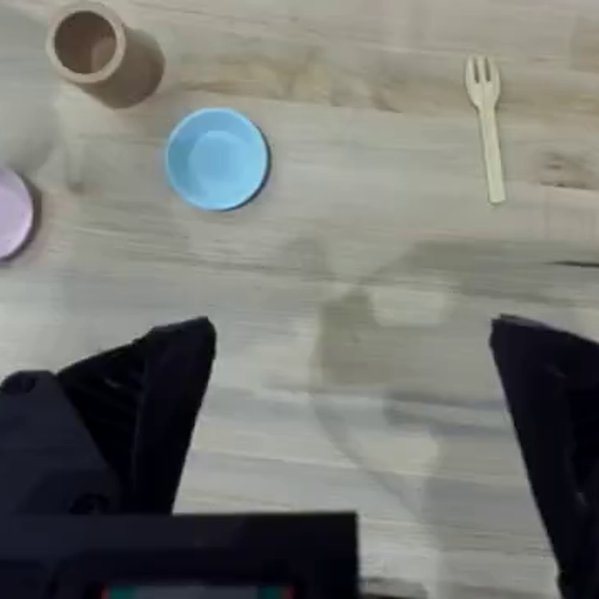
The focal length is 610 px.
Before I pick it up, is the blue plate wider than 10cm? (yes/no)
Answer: no
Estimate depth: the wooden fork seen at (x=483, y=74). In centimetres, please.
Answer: 47.6
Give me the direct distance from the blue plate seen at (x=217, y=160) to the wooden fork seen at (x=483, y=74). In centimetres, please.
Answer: 21.9
